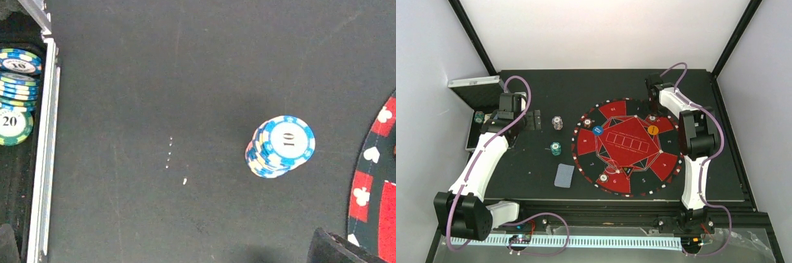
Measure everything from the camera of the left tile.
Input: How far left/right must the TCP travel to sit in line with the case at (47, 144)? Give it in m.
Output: 0.100 metres left
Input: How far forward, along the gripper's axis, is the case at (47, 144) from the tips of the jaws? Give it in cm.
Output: 16.9 centimetres
